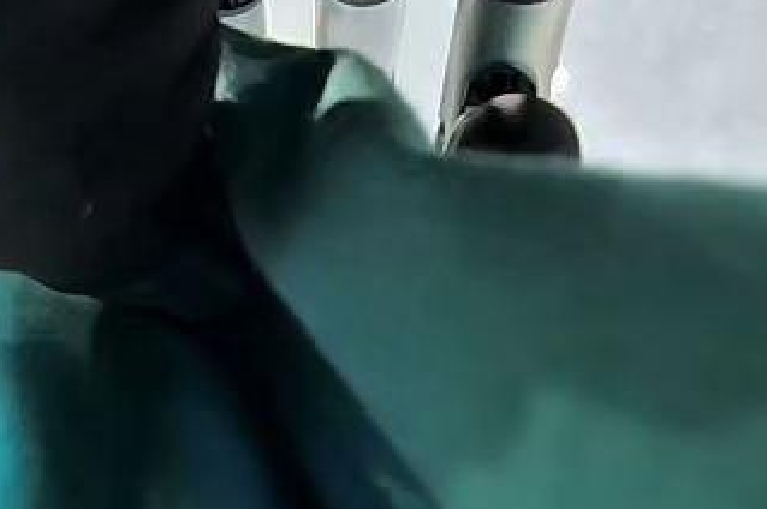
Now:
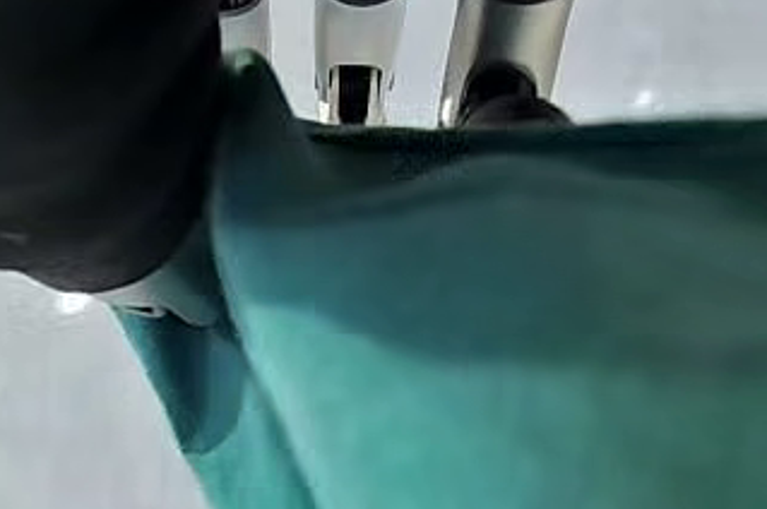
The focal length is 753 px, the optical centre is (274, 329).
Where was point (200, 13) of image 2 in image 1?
on the gripper
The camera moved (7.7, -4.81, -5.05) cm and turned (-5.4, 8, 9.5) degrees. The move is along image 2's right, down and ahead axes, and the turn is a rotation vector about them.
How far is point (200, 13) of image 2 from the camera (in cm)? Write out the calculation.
Match in image 1: it moves with the camera, so can't triangulate
Estimated depth ≈ 6.0 cm
